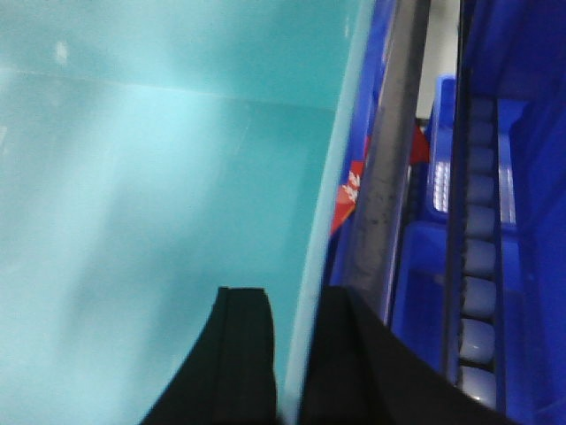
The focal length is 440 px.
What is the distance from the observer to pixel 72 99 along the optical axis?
246 mm

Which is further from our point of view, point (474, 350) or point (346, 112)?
point (474, 350)

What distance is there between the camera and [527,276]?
368 millimetres

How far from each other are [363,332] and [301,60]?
0.562ft

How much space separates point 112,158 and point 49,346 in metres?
0.095

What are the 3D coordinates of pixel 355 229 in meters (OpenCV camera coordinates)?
(0.061, 0.024, 0.360)

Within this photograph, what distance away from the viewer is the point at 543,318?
1.099ft

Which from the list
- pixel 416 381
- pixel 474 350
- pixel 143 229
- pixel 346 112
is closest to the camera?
pixel 416 381

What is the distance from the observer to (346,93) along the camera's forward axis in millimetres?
129

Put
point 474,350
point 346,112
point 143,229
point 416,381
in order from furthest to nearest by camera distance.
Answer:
point 474,350 > point 143,229 > point 346,112 > point 416,381

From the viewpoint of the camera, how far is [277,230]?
0.700 feet

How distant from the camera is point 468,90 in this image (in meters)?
0.485

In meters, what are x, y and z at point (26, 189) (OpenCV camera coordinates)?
(-0.132, -0.006, 0.228)

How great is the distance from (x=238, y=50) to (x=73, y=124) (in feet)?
0.321

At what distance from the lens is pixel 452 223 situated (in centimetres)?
39.5

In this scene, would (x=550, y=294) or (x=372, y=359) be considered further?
(x=550, y=294)

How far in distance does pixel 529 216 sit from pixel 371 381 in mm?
365

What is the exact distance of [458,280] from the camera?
35.9 centimetres

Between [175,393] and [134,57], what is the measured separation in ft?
0.690

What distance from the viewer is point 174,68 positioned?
24.0cm

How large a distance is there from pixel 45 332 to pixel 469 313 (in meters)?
0.291

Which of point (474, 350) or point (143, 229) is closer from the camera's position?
point (143, 229)

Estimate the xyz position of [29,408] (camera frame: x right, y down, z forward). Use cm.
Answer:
(-11.3, 9.4, 19.8)
